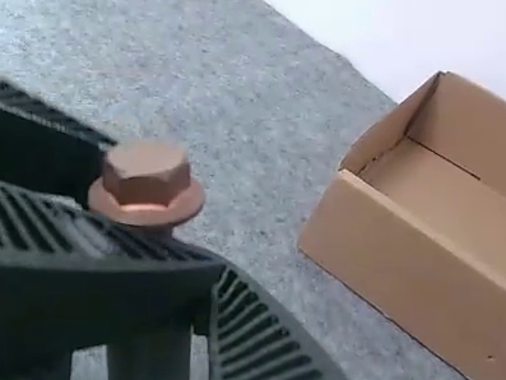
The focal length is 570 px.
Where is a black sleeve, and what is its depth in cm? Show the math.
Location: (147, 362)
Edge pixels: (108, 372), (189, 372)
Apparent span = 189 - 108 = 81 px
Real span ≈ 1.9 cm
Depth = focal length × real span / apparent span = 570 × 1.9 / 81 = 13.4 cm
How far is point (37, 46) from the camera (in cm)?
44.9
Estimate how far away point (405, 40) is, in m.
0.494
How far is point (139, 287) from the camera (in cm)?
10.4
